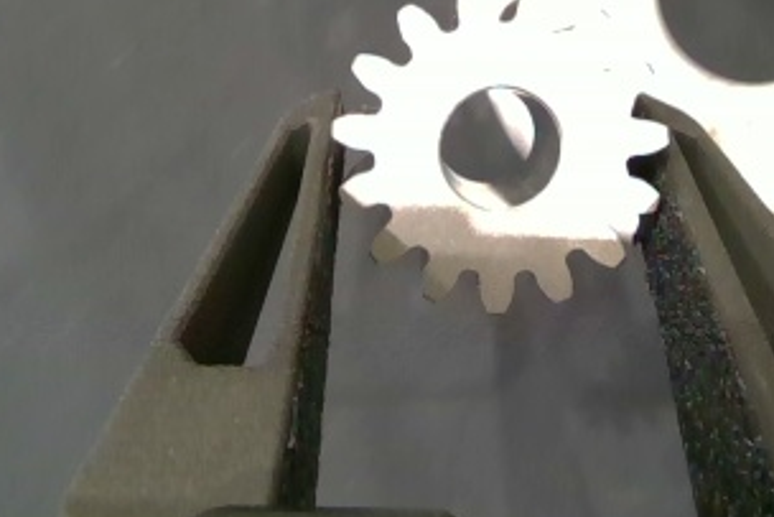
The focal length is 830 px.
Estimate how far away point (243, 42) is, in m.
0.229
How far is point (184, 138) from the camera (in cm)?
22.8
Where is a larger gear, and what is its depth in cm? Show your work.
Location: (497, 240)
Opposite edges: (374, 114), (644, 213)
Size in the image = √((644 - 374)² + (213 - 114)²) = 288 px
True size ≈ 3.6 cm
Depth = focal length · true size / size in the image = 830 · 3.6 / 288 = 10.4 cm
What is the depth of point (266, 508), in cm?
6.2
